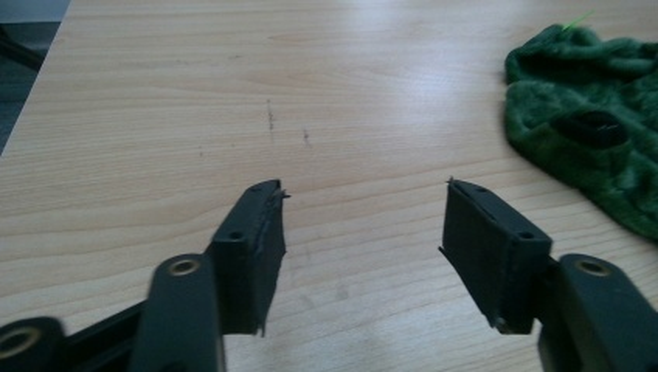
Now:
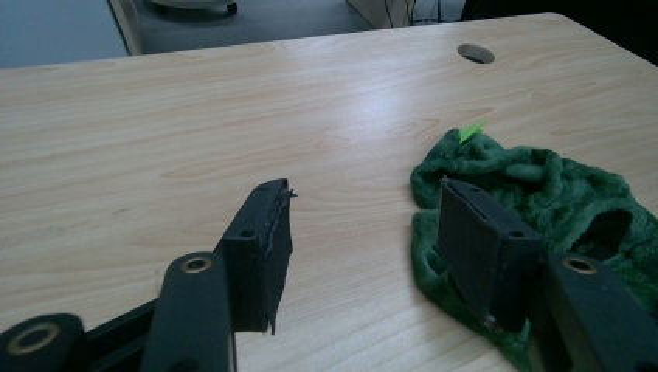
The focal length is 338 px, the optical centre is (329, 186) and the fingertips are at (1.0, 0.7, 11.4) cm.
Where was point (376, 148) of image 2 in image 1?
[468, 41]
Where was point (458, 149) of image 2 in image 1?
[560, 35]
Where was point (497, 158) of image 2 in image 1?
[602, 46]
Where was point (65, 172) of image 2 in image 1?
[187, 26]
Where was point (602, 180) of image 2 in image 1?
out of view
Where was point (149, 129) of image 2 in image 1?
[257, 5]
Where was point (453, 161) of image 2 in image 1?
[554, 45]
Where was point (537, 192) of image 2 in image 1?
[646, 76]
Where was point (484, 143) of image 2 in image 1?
[590, 31]
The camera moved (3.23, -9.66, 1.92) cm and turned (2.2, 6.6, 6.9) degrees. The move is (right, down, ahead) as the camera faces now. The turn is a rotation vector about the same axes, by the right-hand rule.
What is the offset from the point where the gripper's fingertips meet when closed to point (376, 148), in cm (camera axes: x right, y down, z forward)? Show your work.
Same point in image 1: (468, 41)
Lens distortion: small
Without the rotation = (468, 41) rotated by (-2.2, -6.6, -6.9) degrees = (406, 49)
Parallax in y = 49 − 148 = -99 px
Pixels from centre = 49 − 186 = -137 px
Depth = (focal length × move down − pixels from centre × move ahead) ÷ parallax = (338 × (-9.66) − (-137) × 1.92) ÷ (-99) = (-3265.08 − (-263.04)) ÷ (-99) = -3002.04 ÷ (-99) = 30.3 cm
Right of the camera = (x − centre x) × depth ÷ focal length = (376 − 329) × 30.3 ÷ 338 = 4.2 cm
Down from the camera = (y − centre y) × depth ÷ focal length = (148 − 186) × 30.3 ÷ 338 = -3.4 cm
Offset = (right, down, depth) − fingertips = (4.2, -3.4, 30.3) − (1.0, 0.7, 11.4) = (3.2, -4.1, 18.9) cm
Between the fingers? no
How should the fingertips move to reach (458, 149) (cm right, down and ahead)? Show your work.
Same point in image 1: (560, 35)
Lens distortion: small
Without the rotation = (560, 35) rotated by (-2.2, -6.6, -6.9) degrees = (487, 37)
Parallax in y = 37 − 149 = -112 px
Pixels from centre = 37 − 186 = -149 px
Depth = (focal length × move down − pixels from centre × move ahead) ÷ parallax = (338 × (-9.66) − (-149) × 1.92) ÷ (-112) = (-3265.08 − (-286.08)) ÷ (-112) = -2979 ÷ (-112) = 26.6 cm
Right of the camera = (x − centre x) × depth ÷ focal length = (458 − 329) × 26.6 ÷ 338 = 10.2 cm
Down from the camera = (y − centre y) × depth ÷ focal length = (149 − 186) × 26.6 ÷ 338 = -2.9 cm
Offset = (right, down, depth) − fingertips = (10.2, -2.9, 26.6) − (1.0, 0.7, 11.4) = (9.2, -3.6, 15.2) cm
Between the fingers? no
